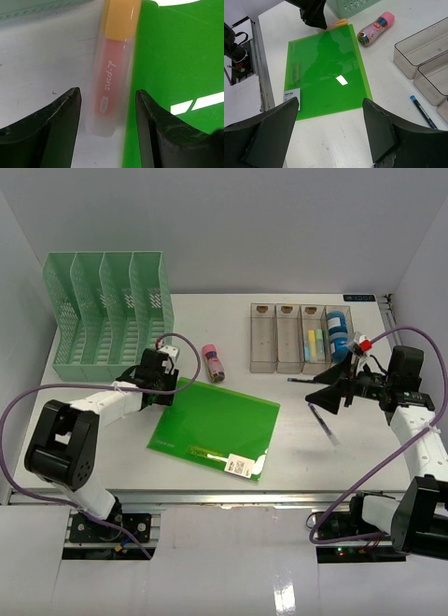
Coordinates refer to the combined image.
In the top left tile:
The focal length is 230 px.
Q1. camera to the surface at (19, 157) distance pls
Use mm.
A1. 64 mm.

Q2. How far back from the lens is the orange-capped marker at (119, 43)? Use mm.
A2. 147 mm.

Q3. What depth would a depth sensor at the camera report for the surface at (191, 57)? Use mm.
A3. 156 mm.

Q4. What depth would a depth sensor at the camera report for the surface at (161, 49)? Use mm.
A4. 157 mm.

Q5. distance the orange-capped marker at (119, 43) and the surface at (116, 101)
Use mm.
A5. 42 mm.

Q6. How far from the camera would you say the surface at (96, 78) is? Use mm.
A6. 159 mm.

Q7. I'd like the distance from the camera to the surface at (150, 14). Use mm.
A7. 151 mm.

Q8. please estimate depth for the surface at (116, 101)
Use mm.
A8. 163 mm.

